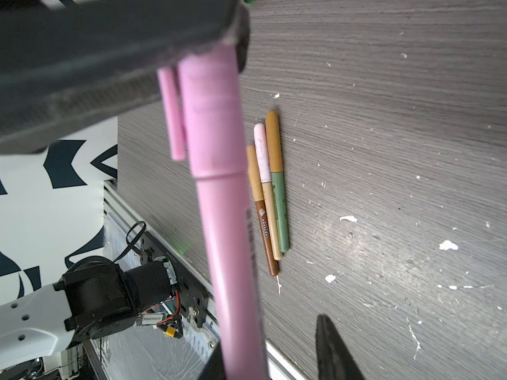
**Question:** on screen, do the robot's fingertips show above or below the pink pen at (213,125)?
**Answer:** below

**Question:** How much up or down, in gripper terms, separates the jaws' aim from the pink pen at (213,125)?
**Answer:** up by 7.4 cm

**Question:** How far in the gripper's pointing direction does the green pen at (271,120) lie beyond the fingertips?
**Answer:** approximately 19.4 cm

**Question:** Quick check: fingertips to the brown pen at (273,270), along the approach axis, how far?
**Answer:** approximately 15.0 cm

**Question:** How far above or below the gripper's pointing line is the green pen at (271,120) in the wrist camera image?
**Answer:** up by 2.4 cm

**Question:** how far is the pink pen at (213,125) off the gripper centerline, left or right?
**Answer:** left by 1.6 cm

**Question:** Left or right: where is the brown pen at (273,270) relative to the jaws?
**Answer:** left

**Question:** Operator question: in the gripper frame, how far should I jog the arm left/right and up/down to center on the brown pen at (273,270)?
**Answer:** left by 1.5 cm, then down by 12.1 cm

